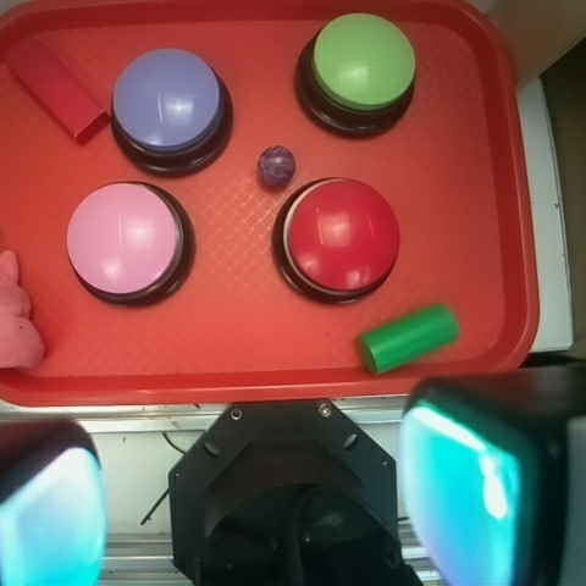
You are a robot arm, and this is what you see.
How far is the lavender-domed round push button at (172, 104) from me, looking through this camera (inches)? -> Close to 10.1 inches.
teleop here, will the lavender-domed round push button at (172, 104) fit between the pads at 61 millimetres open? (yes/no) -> No.
